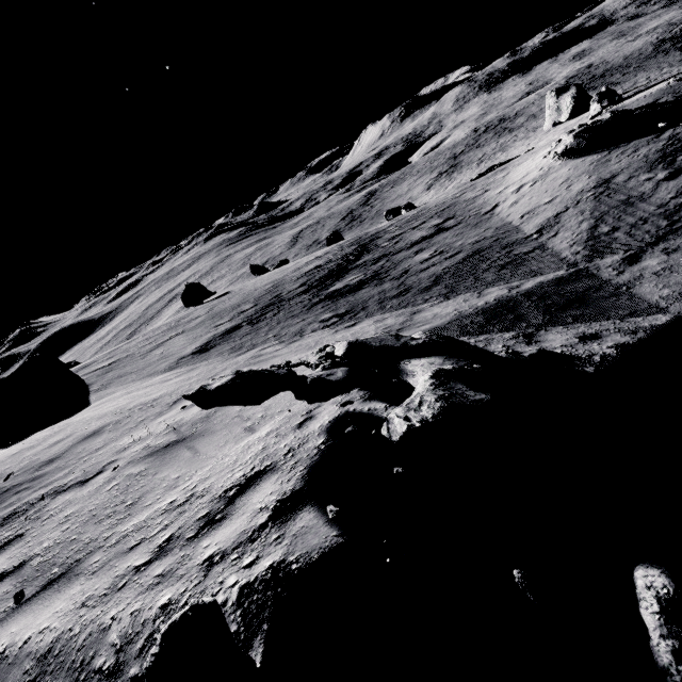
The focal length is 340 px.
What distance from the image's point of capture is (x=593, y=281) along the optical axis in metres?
9.57

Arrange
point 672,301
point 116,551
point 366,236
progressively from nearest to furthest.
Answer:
point 116,551
point 672,301
point 366,236

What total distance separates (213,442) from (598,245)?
1290cm

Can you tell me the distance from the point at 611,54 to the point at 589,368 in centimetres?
11472

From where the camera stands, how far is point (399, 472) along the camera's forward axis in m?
2.44

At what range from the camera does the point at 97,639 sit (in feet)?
7.93

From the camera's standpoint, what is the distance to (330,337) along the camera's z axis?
10.6 metres

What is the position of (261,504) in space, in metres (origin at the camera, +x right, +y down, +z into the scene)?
(-0.73, 1.50, 3.12)

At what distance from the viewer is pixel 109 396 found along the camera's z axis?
41.4ft

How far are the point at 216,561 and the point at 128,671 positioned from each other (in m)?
0.72

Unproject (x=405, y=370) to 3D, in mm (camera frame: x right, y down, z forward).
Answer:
(896, 407, 4738)

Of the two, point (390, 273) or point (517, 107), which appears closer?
point (390, 273)

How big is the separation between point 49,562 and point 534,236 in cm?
1617

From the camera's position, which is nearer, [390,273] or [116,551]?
[116,551]

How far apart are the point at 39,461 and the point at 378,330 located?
29.1ft

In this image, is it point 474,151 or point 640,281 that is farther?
point 474,151

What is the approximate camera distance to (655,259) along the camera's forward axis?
953 centimetres

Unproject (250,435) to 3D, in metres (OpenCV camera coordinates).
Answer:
(-1.50, 1.57, 5.68)

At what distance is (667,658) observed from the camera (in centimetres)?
148

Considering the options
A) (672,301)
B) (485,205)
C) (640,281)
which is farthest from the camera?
(485,205)

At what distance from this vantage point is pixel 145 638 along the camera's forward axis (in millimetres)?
2240

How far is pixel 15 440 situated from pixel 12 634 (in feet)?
38.1

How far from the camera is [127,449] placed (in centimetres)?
674
